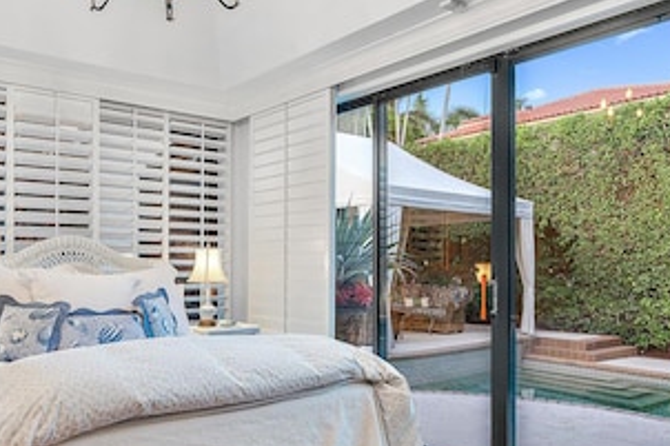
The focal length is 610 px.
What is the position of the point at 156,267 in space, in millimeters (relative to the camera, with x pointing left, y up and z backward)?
(1266, -317, -4089)

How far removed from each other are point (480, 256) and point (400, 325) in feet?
2.58

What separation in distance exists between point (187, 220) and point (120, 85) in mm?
1164

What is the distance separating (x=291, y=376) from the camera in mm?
2382

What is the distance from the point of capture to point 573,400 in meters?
3.32

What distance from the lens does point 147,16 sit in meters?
4.23

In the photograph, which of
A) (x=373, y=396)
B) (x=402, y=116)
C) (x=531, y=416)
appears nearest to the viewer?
(x=373, y=396)

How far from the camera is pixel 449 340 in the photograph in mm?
3862

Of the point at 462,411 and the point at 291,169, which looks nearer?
the point at 462,411

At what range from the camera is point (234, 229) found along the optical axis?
5120 mm

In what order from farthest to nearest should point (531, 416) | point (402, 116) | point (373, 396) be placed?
point (402, 116) → point (531, 416) → point (373, 396)

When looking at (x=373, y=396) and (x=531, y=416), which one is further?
(x=531, y=416)

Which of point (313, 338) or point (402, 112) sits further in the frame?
point (402, 112)

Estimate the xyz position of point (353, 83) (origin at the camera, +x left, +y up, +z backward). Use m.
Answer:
(-0.09, 0.93, -4.30)

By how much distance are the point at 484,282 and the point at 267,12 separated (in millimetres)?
2266

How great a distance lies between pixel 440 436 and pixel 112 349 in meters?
2.41

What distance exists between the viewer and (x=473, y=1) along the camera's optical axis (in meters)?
3.40

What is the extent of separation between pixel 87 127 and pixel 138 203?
67cm

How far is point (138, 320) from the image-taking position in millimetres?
3104

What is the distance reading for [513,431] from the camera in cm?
348

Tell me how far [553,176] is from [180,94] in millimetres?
2863

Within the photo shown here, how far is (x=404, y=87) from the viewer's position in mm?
4157

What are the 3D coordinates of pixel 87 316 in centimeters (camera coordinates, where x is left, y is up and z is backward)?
(130, -49, -296)
